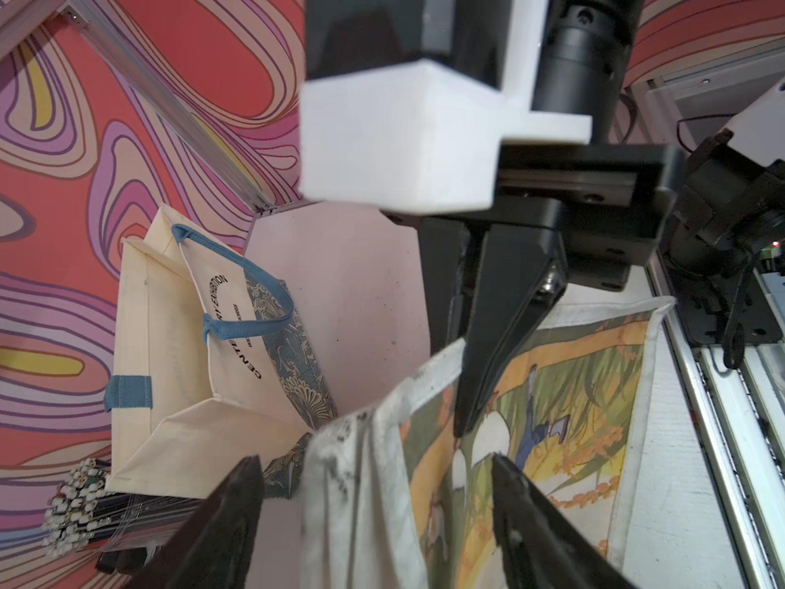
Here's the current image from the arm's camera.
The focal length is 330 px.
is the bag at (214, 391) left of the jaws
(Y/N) Y
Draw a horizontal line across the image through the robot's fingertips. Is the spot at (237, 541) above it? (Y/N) N.
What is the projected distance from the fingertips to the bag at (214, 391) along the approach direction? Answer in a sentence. The approach depth from the fingertips to the bag at (214, 391) is about 5.5 in.
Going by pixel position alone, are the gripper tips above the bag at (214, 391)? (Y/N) N.
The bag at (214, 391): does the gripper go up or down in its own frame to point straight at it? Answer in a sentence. To aim directly at the bag at (214, 391), the end effector must shift, in its own frame, down.
